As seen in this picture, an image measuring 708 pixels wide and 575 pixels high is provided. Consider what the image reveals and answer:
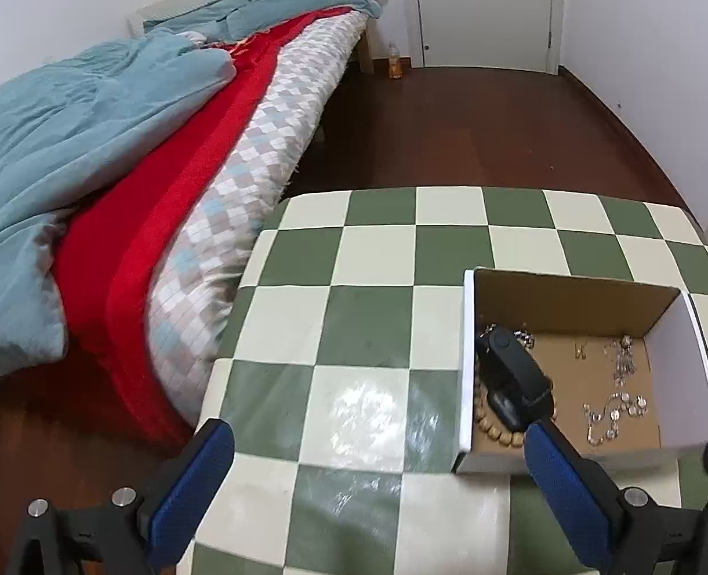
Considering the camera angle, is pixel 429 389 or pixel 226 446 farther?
pixel 429 389

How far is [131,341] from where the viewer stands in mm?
308

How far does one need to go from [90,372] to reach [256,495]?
31.1 cm

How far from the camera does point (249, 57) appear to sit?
0.80m

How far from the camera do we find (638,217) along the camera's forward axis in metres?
0.31

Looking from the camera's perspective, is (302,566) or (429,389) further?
(429,389)

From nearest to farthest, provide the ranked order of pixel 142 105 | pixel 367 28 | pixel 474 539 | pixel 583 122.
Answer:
pixel 474 539 → pixel 142 105 → pixel 583 122 → pixel 367 28

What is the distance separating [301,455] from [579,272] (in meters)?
0.29

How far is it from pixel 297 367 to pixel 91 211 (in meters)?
0.41

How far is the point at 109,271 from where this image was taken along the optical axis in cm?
32.5

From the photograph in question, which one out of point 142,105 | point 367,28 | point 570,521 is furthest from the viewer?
point 367,28

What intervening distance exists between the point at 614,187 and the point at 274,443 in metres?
1.31

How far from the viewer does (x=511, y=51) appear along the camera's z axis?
1.63 metres

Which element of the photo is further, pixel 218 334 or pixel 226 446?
pixel 218 334

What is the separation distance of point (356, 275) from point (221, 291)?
0.15m

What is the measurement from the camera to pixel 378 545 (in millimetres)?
184

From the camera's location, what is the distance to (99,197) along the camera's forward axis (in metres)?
0.43

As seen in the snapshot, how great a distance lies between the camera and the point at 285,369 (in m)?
0.28

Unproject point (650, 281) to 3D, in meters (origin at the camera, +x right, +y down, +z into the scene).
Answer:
(0.292, -0.013, 0.263)

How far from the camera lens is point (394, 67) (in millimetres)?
1739

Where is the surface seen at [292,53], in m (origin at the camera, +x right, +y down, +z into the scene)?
(-0.173, -0.630, 0.797)

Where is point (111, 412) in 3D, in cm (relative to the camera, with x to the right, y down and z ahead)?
(-37.8, 18.2, 43.0)

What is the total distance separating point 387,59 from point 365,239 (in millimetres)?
1979
